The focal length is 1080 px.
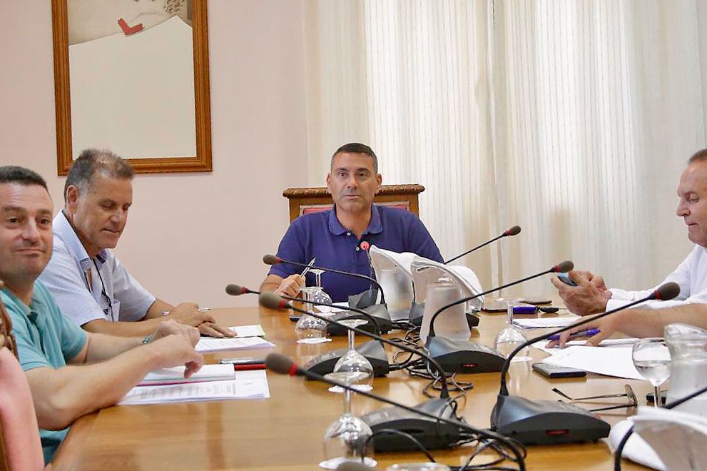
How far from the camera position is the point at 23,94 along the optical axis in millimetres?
5851

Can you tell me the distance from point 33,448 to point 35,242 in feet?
2.39

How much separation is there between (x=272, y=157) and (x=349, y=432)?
4326mm

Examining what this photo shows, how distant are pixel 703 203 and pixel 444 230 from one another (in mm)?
2451

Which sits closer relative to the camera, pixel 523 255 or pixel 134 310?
pixel 134 310

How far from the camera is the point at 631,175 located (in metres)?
5.88

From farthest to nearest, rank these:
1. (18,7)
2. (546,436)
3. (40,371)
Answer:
(18,7), (40,371), (546,436)

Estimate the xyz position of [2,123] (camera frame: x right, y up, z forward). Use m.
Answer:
(-1.87, 0.60, 5.86)

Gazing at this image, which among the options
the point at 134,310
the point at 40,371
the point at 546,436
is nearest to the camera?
the point at 546,436

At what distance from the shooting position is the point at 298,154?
5.94 meters

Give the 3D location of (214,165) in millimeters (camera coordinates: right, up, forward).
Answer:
(-756, 380, 5929)

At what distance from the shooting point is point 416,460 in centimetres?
179

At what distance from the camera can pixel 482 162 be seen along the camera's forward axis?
592 centimetres

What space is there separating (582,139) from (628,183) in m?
0.35

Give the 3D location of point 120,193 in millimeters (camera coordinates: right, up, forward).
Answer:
(-822, 152, 3880)

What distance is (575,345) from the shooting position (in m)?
2.97

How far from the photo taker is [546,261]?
589 centimetres

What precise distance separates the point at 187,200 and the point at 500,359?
11.9 feet

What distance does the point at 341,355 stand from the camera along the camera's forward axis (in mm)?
2588

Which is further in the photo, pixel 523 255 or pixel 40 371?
pixel 523 255

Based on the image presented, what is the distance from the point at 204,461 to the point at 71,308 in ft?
5.98

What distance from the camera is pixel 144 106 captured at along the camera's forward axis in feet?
19.2
